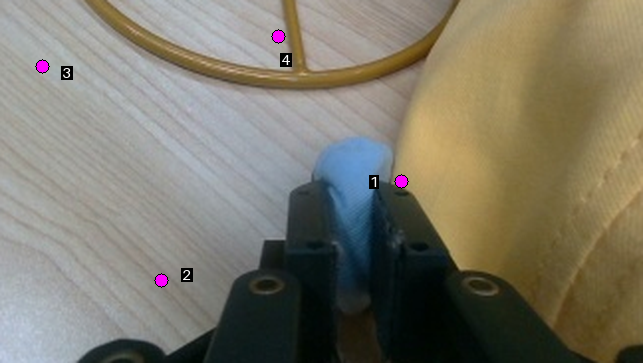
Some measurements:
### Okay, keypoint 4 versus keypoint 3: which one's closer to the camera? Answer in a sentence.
Keypoint 3 is the nearer one.

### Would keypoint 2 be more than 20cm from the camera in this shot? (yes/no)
no

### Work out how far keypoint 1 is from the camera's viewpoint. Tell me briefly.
11.4cm, roughly.

